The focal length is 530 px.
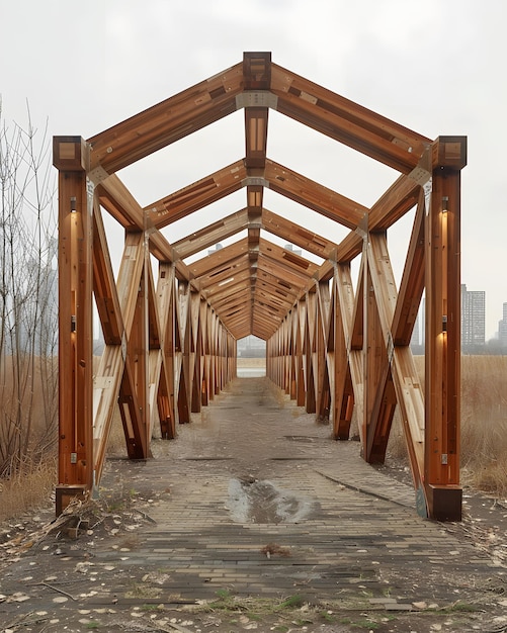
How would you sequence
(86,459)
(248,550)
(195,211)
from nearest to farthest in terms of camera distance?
(248,550) < (86,459) < (195,211)

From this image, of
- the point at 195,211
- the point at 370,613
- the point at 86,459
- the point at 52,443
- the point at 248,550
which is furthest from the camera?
the point at 195,211

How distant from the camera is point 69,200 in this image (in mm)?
4633

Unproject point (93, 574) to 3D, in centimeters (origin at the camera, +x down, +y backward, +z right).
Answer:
(162, -333, -100)

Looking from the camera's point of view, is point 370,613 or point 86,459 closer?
point 370,613

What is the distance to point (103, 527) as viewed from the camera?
13.8 feet

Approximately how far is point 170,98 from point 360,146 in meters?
1.96

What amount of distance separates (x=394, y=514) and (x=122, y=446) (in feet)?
15.4

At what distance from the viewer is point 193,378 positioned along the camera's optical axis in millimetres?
13188

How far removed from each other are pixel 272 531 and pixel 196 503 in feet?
3.63

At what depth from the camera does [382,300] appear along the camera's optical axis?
6352 mm

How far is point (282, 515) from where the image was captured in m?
4.67

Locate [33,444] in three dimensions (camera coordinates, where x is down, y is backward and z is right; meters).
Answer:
(1.49, -6.16, -2.55)

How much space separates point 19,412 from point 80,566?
2.41m

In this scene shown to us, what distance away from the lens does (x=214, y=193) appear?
25.5ft

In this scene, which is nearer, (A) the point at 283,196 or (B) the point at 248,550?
(B) the point at 248,550

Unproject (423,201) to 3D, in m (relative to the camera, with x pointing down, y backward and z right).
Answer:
(-1.06, -4.88, 1.56)

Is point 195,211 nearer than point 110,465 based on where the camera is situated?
No

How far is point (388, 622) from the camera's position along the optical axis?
275 cm

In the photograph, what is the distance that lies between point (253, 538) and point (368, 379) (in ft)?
11.8

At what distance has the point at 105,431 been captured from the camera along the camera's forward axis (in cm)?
519

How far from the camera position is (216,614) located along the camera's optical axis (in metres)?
2.83

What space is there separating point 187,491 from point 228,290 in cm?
1147
